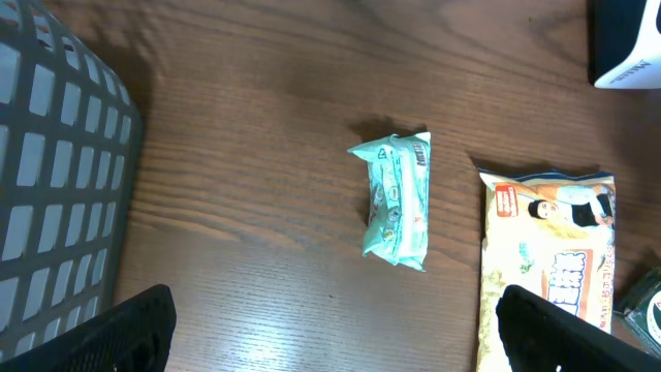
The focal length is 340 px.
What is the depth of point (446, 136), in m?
0.328
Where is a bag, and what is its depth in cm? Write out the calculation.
Pixel: (549, 241)
Endpoints: (482, 271), (613, 273)
Size in the image = √((613 − 482)² + (273 − 271)²) = 131 px
Real size ≈ 11.6 cm
Distance = focal length × real size ÷ size in the image = 340 × 11.6 ÷ 131 = 30.1 cm
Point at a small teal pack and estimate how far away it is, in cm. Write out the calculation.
Pixel: (396, 155)
Endpoints: (389, 136), (389, 261)
Size in the image = 261 − 136 = 125 px
Real size ≈ 10.7 cm
Distance = focal length × real size ÷ size in the image = 340 × 10.7 ÷ 125 = 29.1 cm
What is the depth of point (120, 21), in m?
0.317
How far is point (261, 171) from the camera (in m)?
0.316
